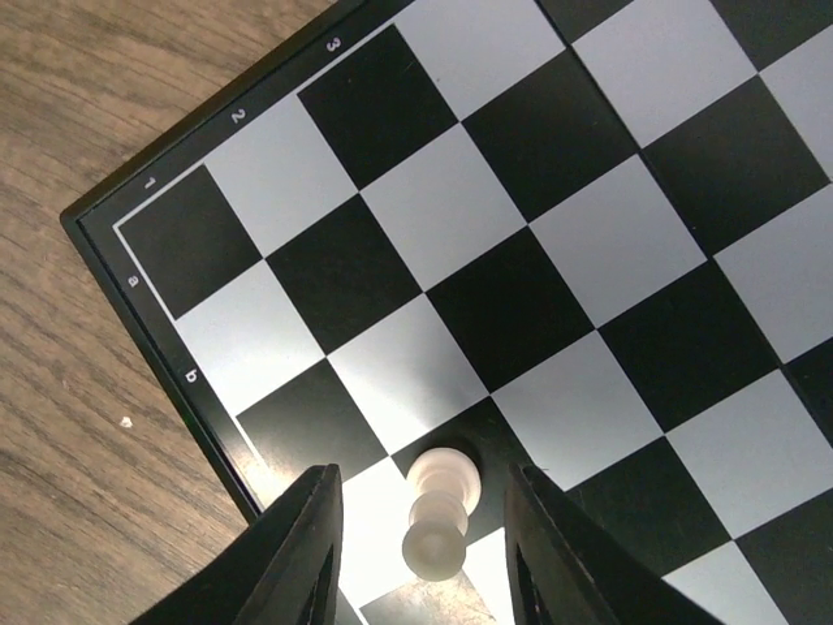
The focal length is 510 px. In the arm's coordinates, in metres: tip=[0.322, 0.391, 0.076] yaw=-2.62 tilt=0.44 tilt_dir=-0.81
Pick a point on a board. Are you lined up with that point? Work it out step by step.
Board: pixel (504, 231)
Where the gripper would land: (437, 445)
Offset right in the picture ≈ 0.017 m
Offset up in the picture ≈ 0.055 m
Picture right, in the arm's axes = (cos(yaw), sin(yaw)) = (cos(-2.62), sin(-2.62)) = (-0.867, -0.498)
Picture up, in the arm's axes = (-sin(yaw), cos(yaw)) = (0.498, -0.867)
Move = offset right × picture right + offset up × picture up = 0.017 × (-0.867, -0.498) + 0.055 × (0.498, -0.867) = (0.013, -0.056) m
Target = tip + move = (0.322, 0.391) + (0.013, -0.056) = (0.335, 0.335) m
Distance to move = √(0.013² + (-0.056)²) = 0.057 m
Lined up (within 0.02 m)? 0.057 ≥ 0.02, so no
